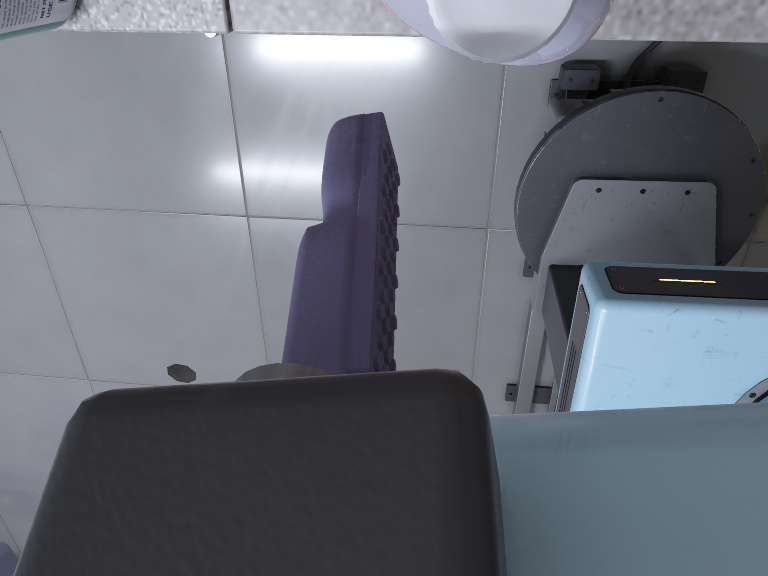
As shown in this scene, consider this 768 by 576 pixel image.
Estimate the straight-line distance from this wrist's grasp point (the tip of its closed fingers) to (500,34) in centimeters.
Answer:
3.5

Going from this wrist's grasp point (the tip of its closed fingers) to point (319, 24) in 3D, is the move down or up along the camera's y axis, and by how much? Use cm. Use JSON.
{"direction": "up", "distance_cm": 14.7}

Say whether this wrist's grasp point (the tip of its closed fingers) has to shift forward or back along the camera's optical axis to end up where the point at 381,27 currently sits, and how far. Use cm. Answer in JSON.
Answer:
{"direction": "forward", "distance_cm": 26.4}

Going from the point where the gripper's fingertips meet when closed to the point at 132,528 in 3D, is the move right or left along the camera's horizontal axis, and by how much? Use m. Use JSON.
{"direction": "left", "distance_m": 0.018}

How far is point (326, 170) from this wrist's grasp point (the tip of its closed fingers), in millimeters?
19

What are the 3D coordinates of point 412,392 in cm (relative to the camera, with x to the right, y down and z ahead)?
(0.2, 0.7, 3.8)

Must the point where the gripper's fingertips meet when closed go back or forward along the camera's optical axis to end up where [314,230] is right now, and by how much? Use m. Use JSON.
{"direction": "back", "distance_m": 0.020}

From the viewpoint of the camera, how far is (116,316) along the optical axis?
66.17 inches

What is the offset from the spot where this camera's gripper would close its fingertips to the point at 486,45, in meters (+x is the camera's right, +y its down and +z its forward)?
(0.020, -0.023, 0.010)

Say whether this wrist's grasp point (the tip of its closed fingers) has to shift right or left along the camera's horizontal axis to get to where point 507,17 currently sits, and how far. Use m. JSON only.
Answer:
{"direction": "right", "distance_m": 0.024}

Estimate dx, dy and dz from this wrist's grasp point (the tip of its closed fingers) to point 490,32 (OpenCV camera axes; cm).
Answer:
(2.1, -2.6, 0.8)

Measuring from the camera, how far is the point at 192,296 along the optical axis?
63.31 inches

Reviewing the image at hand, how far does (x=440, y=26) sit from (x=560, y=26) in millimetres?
25

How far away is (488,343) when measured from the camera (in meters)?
1.570

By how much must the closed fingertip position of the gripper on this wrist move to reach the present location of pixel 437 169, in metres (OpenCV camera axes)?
(0.122, -0.245, 1.214)

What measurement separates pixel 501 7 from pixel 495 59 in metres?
0.010

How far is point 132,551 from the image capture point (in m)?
0.036

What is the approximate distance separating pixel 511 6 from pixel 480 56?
0.037 ft

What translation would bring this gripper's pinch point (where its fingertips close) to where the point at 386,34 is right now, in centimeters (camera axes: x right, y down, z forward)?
(0.0, -13.9, 26.7)

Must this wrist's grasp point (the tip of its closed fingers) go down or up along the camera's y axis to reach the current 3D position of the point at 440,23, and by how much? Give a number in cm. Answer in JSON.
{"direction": "up", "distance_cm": 2.7}
